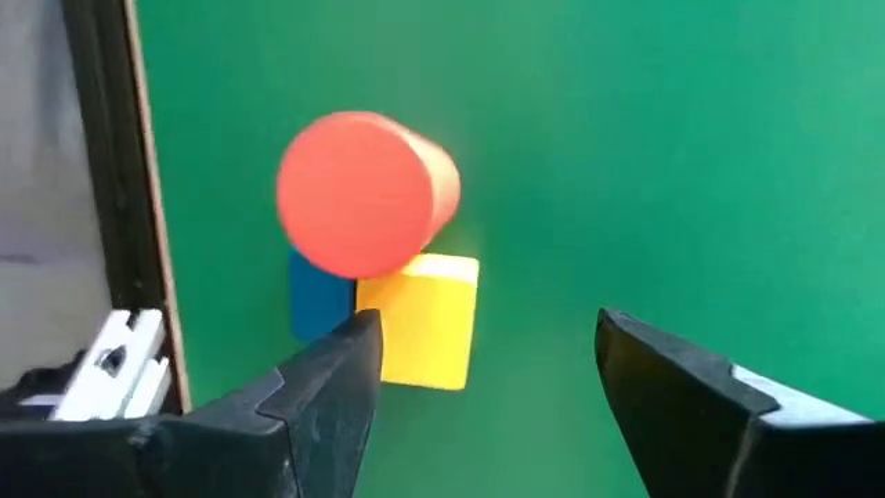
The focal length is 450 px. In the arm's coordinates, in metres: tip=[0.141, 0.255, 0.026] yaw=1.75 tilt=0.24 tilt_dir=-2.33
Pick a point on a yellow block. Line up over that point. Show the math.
Yellow block: pixel (422, 296)
Where the gripper would land: (501, 293)
Offset right in the image ≈ -0.018 m
Offset up in the image ≈ 0.007 m
Image right, in the arm's axes = (cos(yaw), sin(yaw)) = (cos(1.75), sin(1.75)) = (-0.178, 0.984)
Image up, in the arm's axes = (-sin(yaw), cos(yaw)) = (-0.984, -0.178)
Move = offset right * image right + offset up * image up = -0.018 * (-0.178, 0.984) + 0.007 * (-0.984, -0.178) = (-0.004, -0.019) m
Goal = tip + move = (0.141, 0.255) + (-0.004, -0.019) = (0.137, 0.236) m
Length of the move = sqrt((-0.004)^2 + (-0.019)^2) = 0.019 m
Lined up to begin with (within 0.02 m)? 0.019 < 0.02, so yes
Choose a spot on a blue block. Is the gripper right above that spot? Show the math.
Blue block: pixel (321, 291)
Where the gripper would land: (501, 293)
Offset right in the image ≈ -0.056 m
Offset up in the image ≈ 0.001 m
Image right, in the arm's axes = (cos(yaw), sin(yaw)) = (cos(1.75), sin(1.75)) = (-0.178, 0.984)
Image up, in the arm's axes = (-sin(yaw), cos(yaw)) = (-0.984, -0.178)
Move = offset right * image right + offset up * image up = -0.056 * (-0.178, 0.984) + 0.001 * (-0.984, -0.178) = (0.009, -0.055) m
Goal = tip + move = (0.141, 0.255) + (0.009, -0.055) = (0.150, 0.200) m
Length of the move = sqrt(0.009^2 + (-0.055)^2) = 0.056 m
Lined up (within 0.02 m)? 0.056 >= 0.02, so no
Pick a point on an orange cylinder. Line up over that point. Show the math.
Orange cylinder: pixel (367, 180)
Where the gripper would land: (501, 293)
Offset right in the image ≈ -0.022 m
Offset up in the image ≈ 0.035 m
Image right, in the arm's axes = (cos(yaw), sin(yaw)) = (cos(1.75), sin(1.75)) = (-0.178, 0.984)
Image up, in the arm's axes = (-sin(yaw), cos(yaw)) = (-0.984, -0.178)
Move = offset right * image right + offset up * image up = -0.022 * (-0.178, 0.984) + 0.035 * (-0.984, -0.178) = (-0.031, -0.028) m
Goal = tip + move = (0.141, 0.255) + (-0.031, -0.028) = (0.110, 0.227) m
Length of the move = sqrt((-0.031)^2 + (-0.028)^2) = 0.042 m
Lined up to begin with (within 0.02 m)? 0.042 >= 0.02, so no
